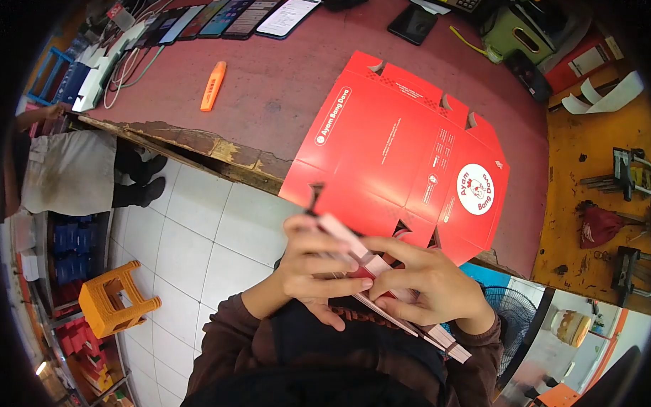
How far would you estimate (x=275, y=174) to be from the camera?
314mm

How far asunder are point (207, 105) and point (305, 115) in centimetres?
17.6

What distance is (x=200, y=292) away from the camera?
1.038 meters

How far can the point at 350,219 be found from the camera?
0.961ft

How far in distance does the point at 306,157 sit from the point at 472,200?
267 mm

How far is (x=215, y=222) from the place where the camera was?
3.603ft

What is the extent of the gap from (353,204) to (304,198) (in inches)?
2.65

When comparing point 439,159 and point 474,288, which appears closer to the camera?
point 474,288

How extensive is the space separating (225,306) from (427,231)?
0.332m

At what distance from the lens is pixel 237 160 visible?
1.041 feet

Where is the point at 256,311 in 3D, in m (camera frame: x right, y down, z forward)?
(-0.101, 0.153, 0.275)

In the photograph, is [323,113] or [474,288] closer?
[474,288]

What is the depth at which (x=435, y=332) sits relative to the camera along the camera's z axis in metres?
0.196

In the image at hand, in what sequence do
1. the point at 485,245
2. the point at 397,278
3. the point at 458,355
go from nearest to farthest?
the point at 397,278 < the point at 458,355 < the point at 485,245

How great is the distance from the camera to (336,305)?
0.859 feet

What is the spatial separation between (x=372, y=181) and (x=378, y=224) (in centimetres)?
6.0

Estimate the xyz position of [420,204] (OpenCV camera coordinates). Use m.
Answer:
(0.136, 0.001, 0.294)

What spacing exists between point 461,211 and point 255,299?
1.113 feet

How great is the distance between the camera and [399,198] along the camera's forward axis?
0.295 m

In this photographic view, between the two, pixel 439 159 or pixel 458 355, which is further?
pixel 439 159

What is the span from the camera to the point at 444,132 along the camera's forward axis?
0.302m

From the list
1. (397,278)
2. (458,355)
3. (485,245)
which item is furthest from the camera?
(485,245)

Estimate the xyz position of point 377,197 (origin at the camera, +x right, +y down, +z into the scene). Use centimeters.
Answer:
(7.1, -0.8, 29.4)
